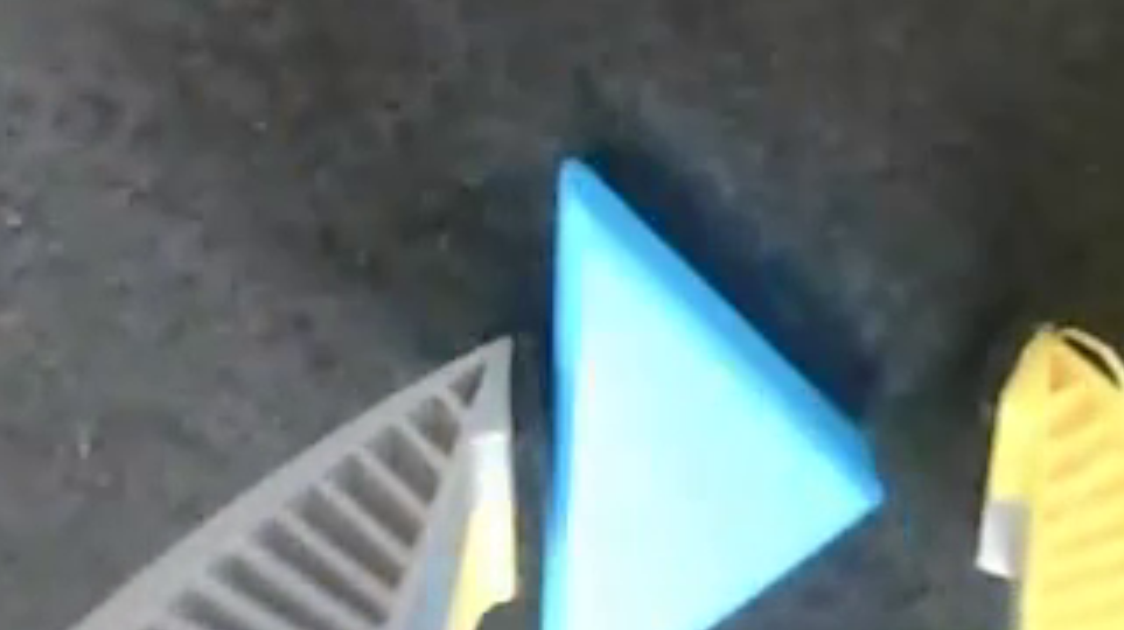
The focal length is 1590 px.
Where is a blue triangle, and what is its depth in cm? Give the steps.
Location: (709, 470)
Edges: (559, 449), (870, 461)
Size in the image = sqrt((870 - 559)**2 + (461 - 449)**2) = 311 px
Physical size ~ 2.2 cm
Distance from the camera = focal length * physical size / size in the image = 1590 * 2.2 / 311 = 11.2 cm
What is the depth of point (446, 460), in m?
0.107
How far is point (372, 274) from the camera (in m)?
0.114
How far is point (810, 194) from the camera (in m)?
0.110
